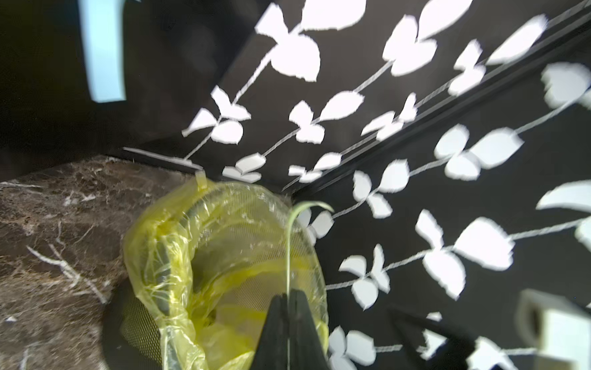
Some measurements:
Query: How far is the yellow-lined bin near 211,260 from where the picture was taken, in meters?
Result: 0.406 meters.
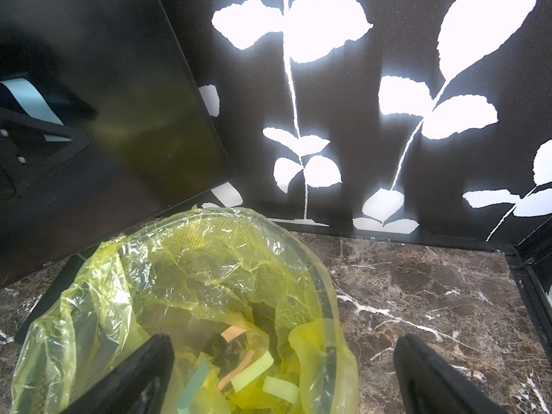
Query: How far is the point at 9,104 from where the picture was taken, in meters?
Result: 0.231 meters.
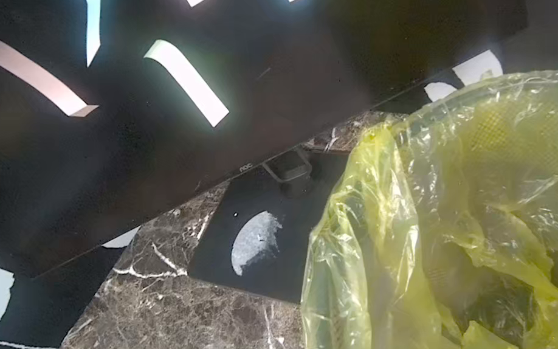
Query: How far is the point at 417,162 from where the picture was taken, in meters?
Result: 0.244 meters.
